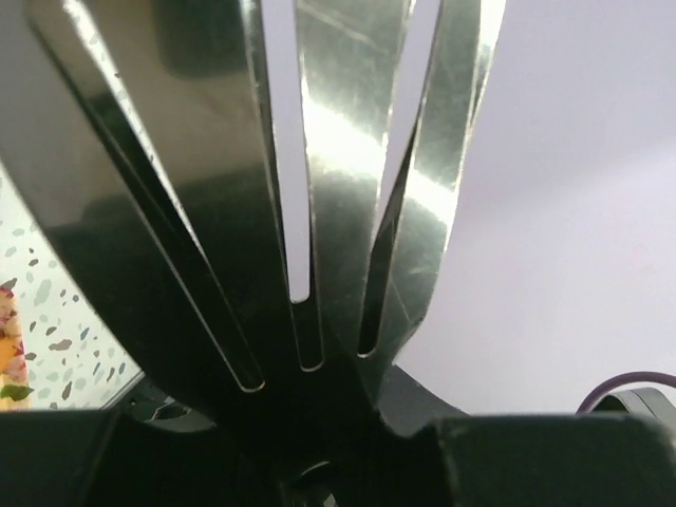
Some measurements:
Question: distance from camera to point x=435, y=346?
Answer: Around 782 mm

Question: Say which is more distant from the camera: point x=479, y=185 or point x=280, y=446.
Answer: Point x=479, y=185

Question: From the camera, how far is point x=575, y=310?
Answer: Around 694 mm

